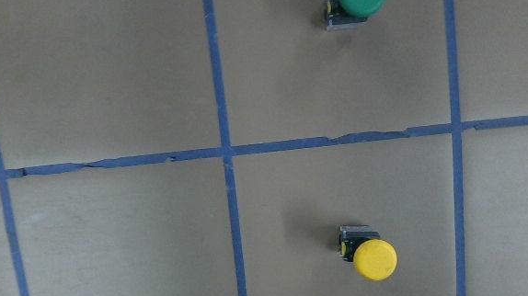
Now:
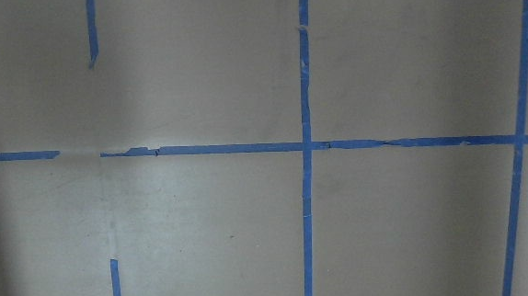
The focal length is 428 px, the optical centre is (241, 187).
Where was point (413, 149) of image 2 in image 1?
[116, 170]
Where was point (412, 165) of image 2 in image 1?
[119, 188]
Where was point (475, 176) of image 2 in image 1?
[187, 195]
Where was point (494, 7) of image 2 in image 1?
[174, 11]
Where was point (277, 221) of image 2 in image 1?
out of view
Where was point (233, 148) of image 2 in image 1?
out of view
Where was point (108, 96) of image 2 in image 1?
out of view
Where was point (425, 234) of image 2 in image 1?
[147, 262]
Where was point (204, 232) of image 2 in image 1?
out of view
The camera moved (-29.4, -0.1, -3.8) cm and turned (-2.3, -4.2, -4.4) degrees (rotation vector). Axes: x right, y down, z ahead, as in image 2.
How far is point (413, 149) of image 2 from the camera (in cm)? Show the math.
Same point in image 1: (116, 170)
Lens distortion: small
Corrected for the turn = (116, 170) rotated by (2.3, 4.2, 4.4) degrees = (151, 145)
Shift in x = 151 − 413 = -262 px
Pixels from centre = 151 − 241 = -90 px
Depth = (focal length × move right − pixels from centre × move ahead) ÷ shift = (428 × (-29.4) − (-90) × (-3.8)) ÷ (-262) = (-12583.2 − 342) ÷ (-262) = -12925.2 ÷ (-262) = 49.3 cm
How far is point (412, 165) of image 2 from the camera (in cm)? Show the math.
Same point in image 1: (119, 188)
Lens distortion: small
Corrected for the turn = (119, 188) rotated by (2.3, 4.2, 4.4) degrees = (153, 163)
Shift in x = 153 − 412 = -259 px
Pixels from centre = 153 − 241 = -88 px
Depth = (focal length × move right − pixels from centre × move ahead) ÷ shift = (428 × (-29.4) − (-88) × (-3.8)) ÷ (-259) = (-12583.2 − 334.4) ÷ (-259) = -12917.6 ÷ (-259) = 49.9 cm
